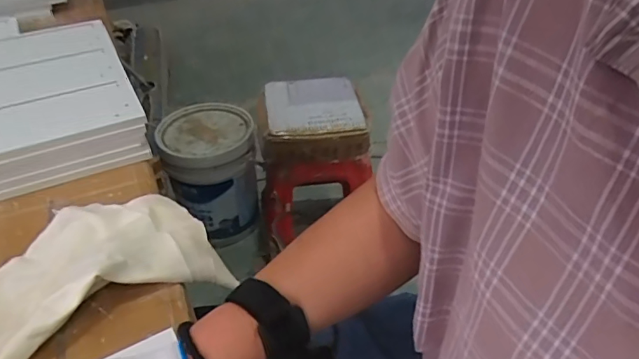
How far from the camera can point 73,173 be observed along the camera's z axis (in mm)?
634

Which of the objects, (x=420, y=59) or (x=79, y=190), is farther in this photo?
(x=79, y=190)

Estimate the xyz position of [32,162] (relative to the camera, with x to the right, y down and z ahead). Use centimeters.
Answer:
(-35.5, -2.1, 60.6)

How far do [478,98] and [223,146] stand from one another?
1.341m

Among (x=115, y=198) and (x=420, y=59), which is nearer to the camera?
(x=420, y=59)

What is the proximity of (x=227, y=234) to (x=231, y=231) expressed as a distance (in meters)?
0.028

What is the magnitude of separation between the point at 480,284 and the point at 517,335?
0.097ft

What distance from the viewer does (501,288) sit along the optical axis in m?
0.242

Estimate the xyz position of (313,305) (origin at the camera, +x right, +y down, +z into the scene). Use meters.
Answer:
(-0.005, 0.094, 0.368)

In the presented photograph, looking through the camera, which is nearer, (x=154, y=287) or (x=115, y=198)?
(x=154, y=287)

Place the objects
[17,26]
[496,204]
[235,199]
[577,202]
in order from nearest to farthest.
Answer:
[577,202] < [496,204] < [17,26] < [235,199]

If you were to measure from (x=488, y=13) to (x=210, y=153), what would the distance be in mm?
1342

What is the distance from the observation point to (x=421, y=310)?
1.143 feet

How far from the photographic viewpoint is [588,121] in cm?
19.2

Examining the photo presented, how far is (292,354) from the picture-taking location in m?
0.361

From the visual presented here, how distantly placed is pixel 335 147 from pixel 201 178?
0.495m

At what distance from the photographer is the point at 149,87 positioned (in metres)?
2.683

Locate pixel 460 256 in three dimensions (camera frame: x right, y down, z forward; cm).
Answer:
(9.3, 5.0, 32.1)

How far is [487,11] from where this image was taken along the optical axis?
0.797 feet

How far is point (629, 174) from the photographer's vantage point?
18.8 centimetres

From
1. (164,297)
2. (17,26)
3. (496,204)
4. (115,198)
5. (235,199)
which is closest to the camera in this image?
(496,204)

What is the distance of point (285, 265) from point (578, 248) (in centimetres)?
21.9

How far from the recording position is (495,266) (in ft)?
0.800
